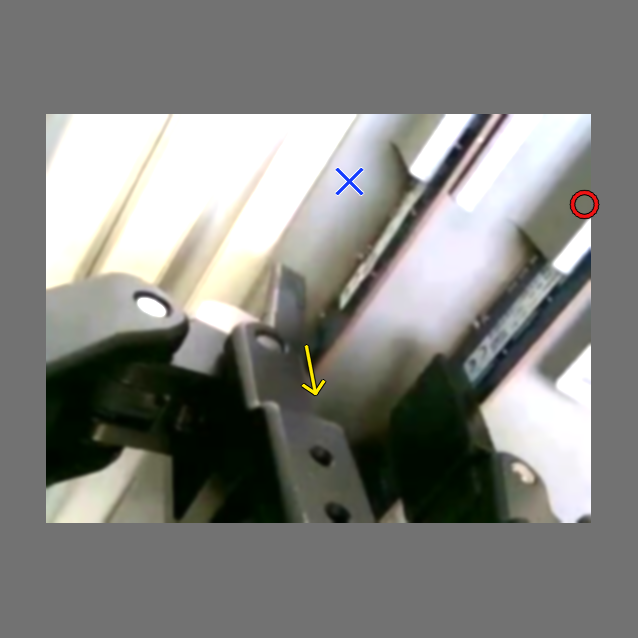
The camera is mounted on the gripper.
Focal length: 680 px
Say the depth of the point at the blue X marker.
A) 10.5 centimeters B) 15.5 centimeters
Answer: B
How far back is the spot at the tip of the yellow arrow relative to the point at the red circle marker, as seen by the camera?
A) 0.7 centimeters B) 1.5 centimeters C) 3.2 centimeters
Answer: C
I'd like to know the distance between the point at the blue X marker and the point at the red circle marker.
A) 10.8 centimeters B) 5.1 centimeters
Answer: B
